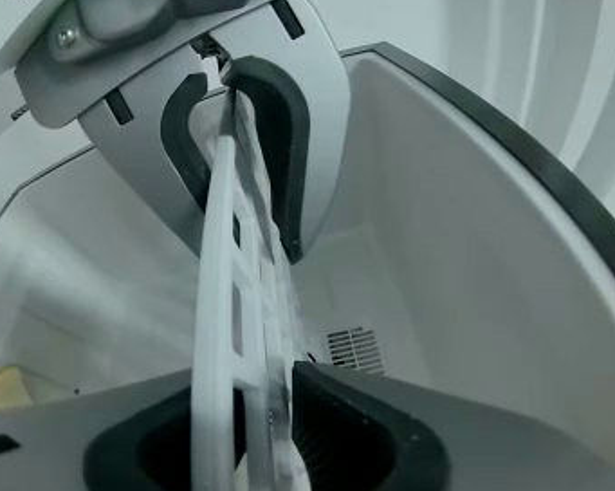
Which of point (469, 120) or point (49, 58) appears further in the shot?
point (469, 120)

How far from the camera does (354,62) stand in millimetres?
207

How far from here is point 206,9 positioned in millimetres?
63

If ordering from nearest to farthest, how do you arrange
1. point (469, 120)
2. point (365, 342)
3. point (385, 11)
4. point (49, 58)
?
1. point (49, 58)
2. point (469, 120)
3. point (365, 342)
4. point (385, 11)

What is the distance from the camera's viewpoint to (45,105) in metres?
0.059

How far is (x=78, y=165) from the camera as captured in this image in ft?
0.732

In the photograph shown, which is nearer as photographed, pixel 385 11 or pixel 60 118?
pixel 60 118

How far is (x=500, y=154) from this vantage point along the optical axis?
106mm

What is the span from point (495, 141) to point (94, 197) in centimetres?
35.2

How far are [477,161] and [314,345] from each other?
227 millimetres

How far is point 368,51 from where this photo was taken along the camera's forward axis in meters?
0.210

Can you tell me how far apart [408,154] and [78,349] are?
0.412 meters

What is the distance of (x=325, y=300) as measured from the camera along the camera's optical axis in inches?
12.06

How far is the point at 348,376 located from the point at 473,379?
131 millimetres

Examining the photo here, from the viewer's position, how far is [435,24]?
1.631ft

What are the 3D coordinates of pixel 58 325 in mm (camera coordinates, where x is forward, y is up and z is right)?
(241, -100, -289)

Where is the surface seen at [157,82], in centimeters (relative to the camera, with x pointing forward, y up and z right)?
(7.1, 5.2, -4.7)

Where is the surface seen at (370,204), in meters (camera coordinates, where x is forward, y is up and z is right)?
(0.319, 0.047, 0.075)

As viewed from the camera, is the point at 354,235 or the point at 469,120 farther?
the point at 354,235

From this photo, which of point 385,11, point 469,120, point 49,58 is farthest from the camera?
point 385,11

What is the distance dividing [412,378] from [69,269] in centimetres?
40.9

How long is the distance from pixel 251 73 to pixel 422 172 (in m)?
0.137

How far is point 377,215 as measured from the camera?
1.046 ft
